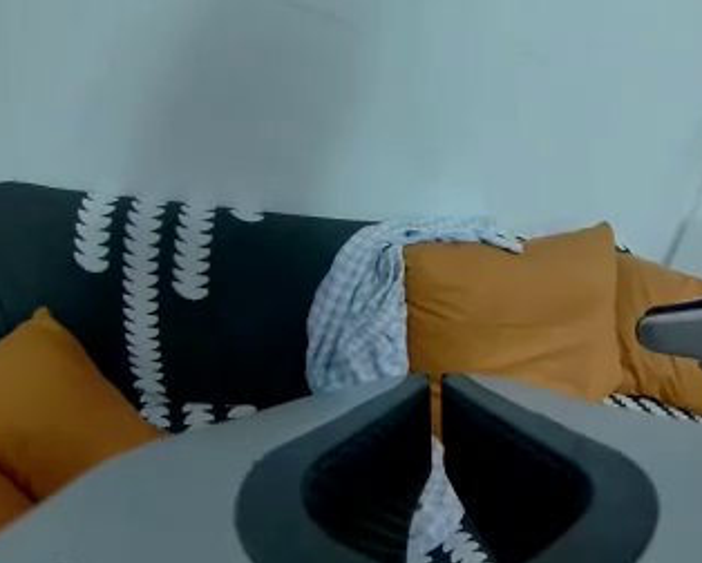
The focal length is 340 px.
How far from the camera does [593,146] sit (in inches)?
23.63

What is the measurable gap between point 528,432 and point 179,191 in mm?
485

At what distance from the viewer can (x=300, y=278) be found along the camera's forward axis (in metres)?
0.488

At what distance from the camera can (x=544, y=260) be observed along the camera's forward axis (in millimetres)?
509

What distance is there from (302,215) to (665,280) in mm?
853

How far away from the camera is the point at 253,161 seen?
1.468 feet

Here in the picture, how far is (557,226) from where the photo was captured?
2.275ft

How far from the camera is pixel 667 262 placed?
1023 millimetres

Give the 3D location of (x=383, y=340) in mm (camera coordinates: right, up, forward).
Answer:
(41, -79, 456)

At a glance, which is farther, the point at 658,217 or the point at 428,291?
the point at 658,217

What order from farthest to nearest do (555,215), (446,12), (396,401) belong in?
(555,215) → (446,12) → (396,401)

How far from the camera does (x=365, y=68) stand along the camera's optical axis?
41.2cm

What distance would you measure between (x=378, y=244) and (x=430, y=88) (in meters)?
0.255

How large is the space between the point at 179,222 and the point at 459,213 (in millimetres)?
452

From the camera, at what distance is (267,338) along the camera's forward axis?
49.6 cm

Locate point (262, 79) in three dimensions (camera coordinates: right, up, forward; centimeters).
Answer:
(-12.5, 25.3, 39.2)

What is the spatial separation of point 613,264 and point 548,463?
716 mm

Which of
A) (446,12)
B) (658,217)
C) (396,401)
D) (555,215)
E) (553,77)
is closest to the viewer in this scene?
(396,401)

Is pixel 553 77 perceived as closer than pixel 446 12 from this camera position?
No

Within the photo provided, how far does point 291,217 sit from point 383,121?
0.196 meters

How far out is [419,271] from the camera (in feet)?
1.529

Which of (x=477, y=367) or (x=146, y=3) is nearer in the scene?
(x=146, y=3)

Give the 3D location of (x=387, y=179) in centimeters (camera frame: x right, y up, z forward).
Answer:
(5.5, 16.0, 51.6)
